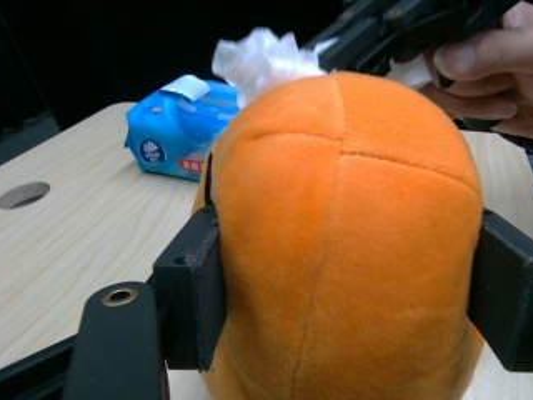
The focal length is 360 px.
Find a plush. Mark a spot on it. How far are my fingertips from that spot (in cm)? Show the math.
Where the fingertips would meet: pixel (340, 224), depth ≈ 11.4 cm
Plush: pixel (345, 189), depth ≈ 7.1 cm
Ahead = object depth − fingertip depth = 7.1 − 11.4 = -4.3 cm
Right of the fingertips ≈ -0.3 cm
Down from the fingertips ≈ -1.0 cm
Distance = √(ahead² + right² + down²) = √((-4.3)² + (-0.3)² + (-1.0)²) = 4.4 cm
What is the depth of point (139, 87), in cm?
119.6
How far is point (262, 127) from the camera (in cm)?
7.8
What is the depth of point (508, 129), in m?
0.225
